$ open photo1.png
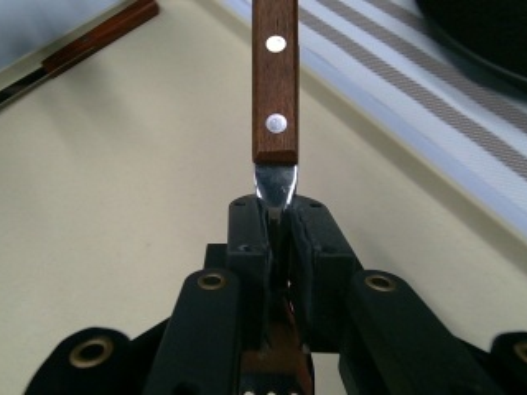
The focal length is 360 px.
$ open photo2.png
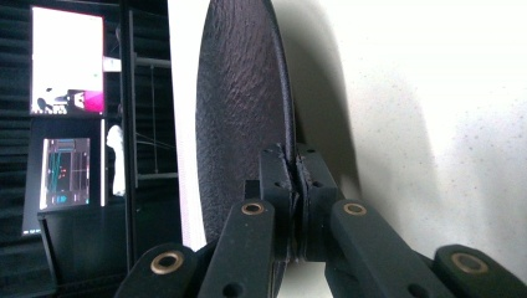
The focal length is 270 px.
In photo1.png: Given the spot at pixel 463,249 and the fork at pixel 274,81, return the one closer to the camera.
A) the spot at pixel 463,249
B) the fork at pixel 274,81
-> B
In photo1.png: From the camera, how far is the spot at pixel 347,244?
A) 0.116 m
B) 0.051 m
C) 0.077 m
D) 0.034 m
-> C
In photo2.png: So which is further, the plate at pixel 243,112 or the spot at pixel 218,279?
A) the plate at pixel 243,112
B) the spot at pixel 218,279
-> A
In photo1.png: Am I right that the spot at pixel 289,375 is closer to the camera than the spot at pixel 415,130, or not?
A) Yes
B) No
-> A
